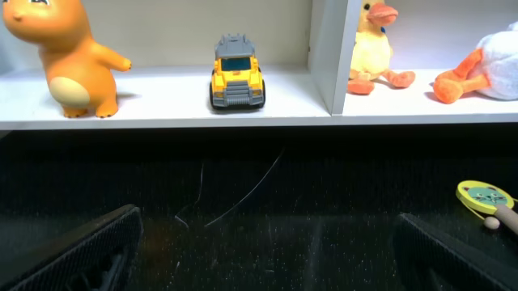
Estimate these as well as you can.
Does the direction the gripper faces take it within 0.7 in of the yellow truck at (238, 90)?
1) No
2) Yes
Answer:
1
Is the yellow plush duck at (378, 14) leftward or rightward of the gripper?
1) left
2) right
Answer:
2
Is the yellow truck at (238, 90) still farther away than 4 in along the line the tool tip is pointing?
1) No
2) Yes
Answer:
2
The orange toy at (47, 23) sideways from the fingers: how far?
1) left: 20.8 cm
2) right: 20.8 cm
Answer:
1
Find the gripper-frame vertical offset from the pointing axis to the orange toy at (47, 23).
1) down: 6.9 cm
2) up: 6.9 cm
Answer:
2
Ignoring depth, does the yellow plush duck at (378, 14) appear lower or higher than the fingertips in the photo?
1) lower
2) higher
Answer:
2
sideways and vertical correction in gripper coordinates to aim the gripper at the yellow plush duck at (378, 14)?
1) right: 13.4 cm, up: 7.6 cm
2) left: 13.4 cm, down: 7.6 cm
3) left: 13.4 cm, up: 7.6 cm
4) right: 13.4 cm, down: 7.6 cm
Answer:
1
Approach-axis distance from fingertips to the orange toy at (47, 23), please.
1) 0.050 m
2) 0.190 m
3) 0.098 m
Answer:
2
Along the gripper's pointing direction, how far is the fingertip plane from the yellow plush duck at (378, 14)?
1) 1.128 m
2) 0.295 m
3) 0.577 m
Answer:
2
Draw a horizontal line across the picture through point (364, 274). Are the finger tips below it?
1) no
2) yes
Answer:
1
